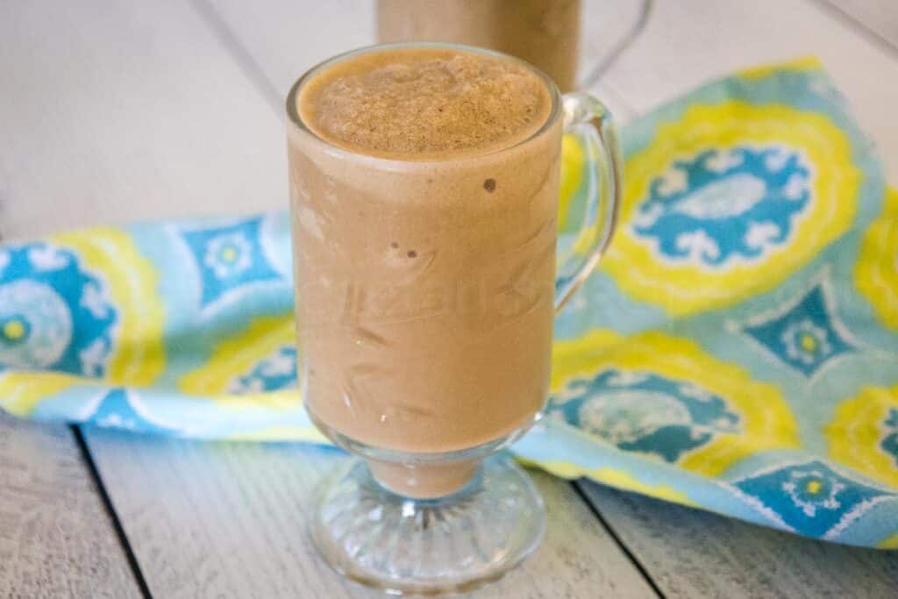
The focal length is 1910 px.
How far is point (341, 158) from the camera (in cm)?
47.3
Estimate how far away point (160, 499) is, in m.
0.56
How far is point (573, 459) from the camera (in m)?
0.55
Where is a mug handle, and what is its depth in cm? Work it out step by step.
Location: (598, 190)
Edge pixels: (557, 312), (598, 101)
Size in the image = sqrt((598 - 557)^2 + (312 - 101)^2) = 215 px
Actual size: about 6.1 cm
Depth = focal length * actual size / size in the image = 1910 * 6.1 / 215 = 54.2 cm
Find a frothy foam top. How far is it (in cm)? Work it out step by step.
Location: (424, 103)
Edge pixels: (298, 103), (550, 102)
Size in the image = sqrt((550 - 298)^2 + (103 - 102)^2) = 252 px
Actual size: about 6.4 cm
Depth = focal length * actual size / size in the image = 1910 * 6.4 / 252 = 48.5 cm
